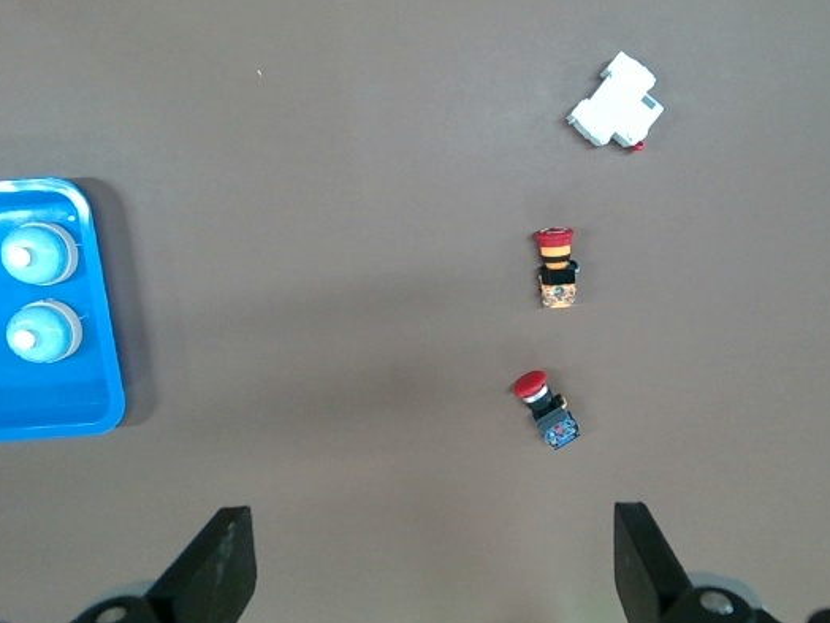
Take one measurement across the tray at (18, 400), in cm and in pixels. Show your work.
True size ≈ 26.5 cm
Edges: (27, 179), (45, 437)
Apparent size = sqrt((45 - 27)^2 + (437 - 179)^2) = 259 px
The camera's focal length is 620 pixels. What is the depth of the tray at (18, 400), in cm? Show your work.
Distance from the camera = focal length * true size / apparent size = 620 * 26.5 / 259 = 63.4 cm
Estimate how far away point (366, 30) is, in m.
0.592
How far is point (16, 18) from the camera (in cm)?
59.0
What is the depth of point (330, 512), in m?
0.682
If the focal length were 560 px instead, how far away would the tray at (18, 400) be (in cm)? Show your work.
Distance from the camera = focal length * true size / apparent size = 560 * 26.5 / 259 = 57.3 cm
